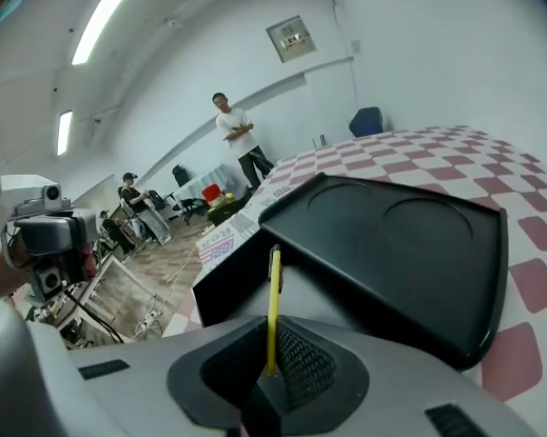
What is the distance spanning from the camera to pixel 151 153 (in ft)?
9.767

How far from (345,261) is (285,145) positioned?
2.665 m

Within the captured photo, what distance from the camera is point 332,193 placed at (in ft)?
0.696

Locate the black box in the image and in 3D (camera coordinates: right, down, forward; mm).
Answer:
[232, 277], at (-58, 82, 209)

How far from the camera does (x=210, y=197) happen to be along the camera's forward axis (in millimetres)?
1605

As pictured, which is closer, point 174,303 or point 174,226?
point 174,303

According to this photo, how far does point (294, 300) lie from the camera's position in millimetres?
177

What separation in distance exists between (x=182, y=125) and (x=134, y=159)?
1909 mm

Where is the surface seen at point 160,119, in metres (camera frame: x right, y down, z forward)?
(-2.143, -1.968, 2.472)

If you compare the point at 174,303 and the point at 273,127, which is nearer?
the point at 174,303

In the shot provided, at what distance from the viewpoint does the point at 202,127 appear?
253.8 centimetres

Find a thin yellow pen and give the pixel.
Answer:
(273, 304)

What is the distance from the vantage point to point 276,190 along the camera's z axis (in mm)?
402

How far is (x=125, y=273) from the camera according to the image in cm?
140.7

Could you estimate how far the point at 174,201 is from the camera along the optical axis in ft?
11.597

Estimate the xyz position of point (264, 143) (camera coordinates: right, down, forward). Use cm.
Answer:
(-15.4, -123.7, 253.2)

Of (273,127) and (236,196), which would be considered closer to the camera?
(236,196)

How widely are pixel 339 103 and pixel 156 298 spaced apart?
138.25 inches

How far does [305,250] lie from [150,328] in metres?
2.019
